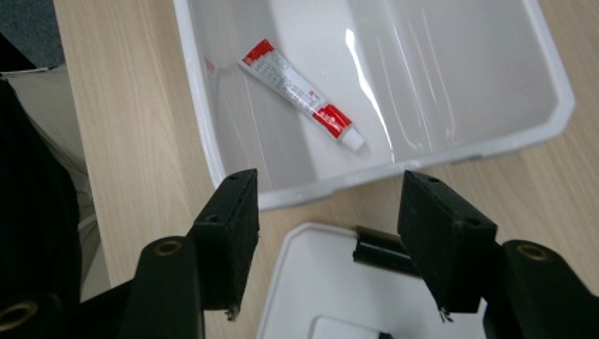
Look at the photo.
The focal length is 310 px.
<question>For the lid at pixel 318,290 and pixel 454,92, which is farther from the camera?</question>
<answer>pixel 454,92</answer>
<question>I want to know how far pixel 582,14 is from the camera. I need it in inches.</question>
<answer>~11.7 in</answer>
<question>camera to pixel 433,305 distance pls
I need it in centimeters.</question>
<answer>~22.8 cm</answer>
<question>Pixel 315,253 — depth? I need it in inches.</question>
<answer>~9.2 in</answer>
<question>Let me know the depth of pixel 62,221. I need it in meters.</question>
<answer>~0.330 m</answer>
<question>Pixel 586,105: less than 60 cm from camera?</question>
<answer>yes</answer>
